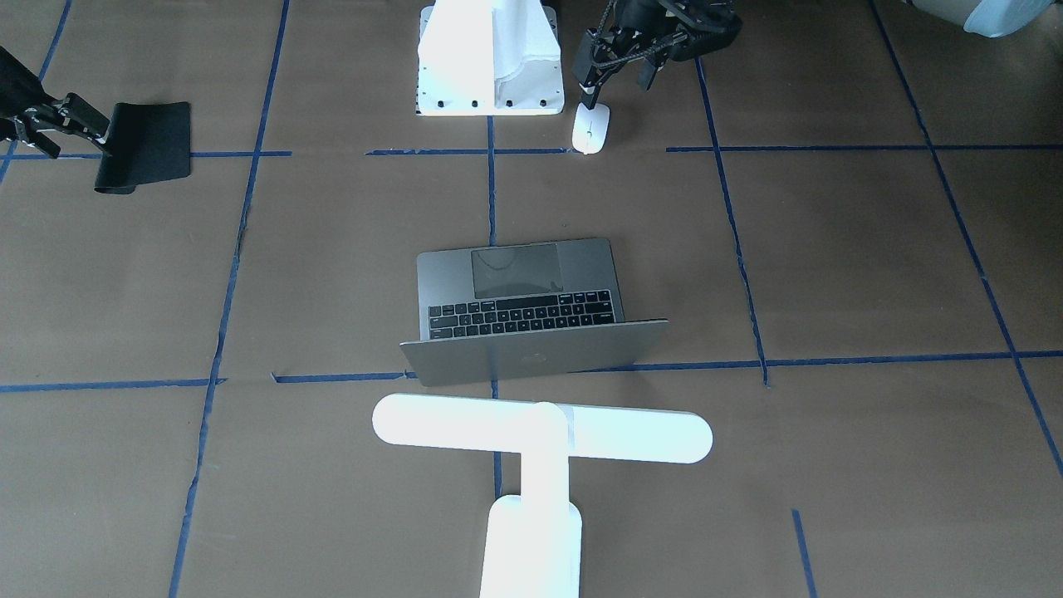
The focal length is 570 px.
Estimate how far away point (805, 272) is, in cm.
92.5
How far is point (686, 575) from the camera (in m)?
0.736
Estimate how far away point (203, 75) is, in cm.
104.0
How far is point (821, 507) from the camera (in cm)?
77.8
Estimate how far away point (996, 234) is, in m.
0.975
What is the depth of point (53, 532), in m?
0.727
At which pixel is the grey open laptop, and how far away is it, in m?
(465, 324), 0.852 m
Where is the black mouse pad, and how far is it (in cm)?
(145, 143), 97.0 cm
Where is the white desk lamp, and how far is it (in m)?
(532, 546), 0.423 m
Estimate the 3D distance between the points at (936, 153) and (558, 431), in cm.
98.9
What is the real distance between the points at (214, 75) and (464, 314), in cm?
66.8
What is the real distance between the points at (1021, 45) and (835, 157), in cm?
56.0
